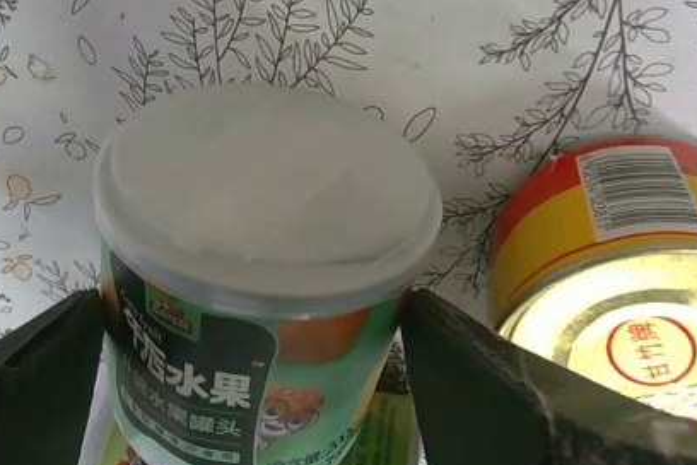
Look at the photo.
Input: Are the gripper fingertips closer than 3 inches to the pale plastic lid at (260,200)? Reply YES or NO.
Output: YES.
